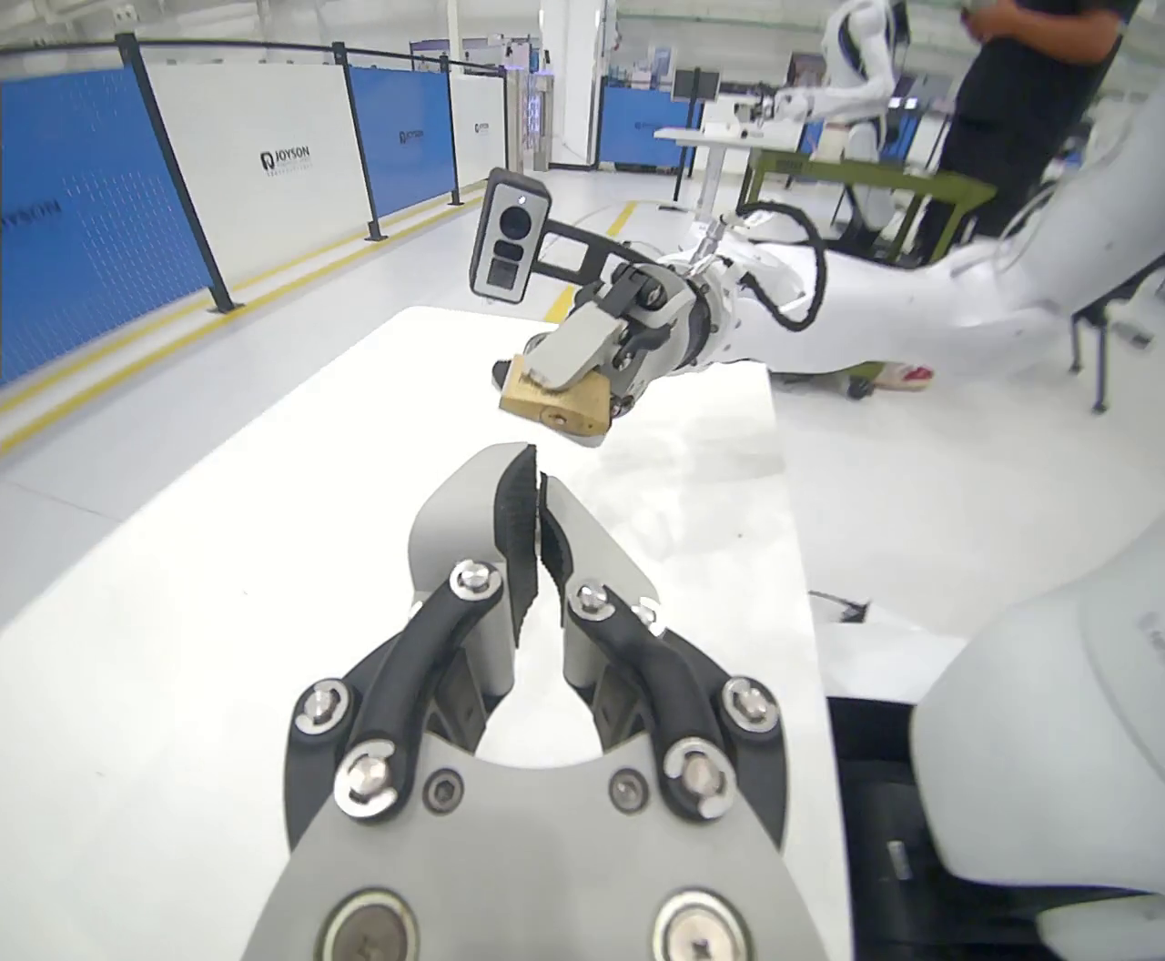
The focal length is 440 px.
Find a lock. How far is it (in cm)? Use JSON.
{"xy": [572, 410], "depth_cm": 17.2}
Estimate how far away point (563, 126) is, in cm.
456.1
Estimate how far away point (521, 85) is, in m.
4.059
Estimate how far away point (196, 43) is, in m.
1.716
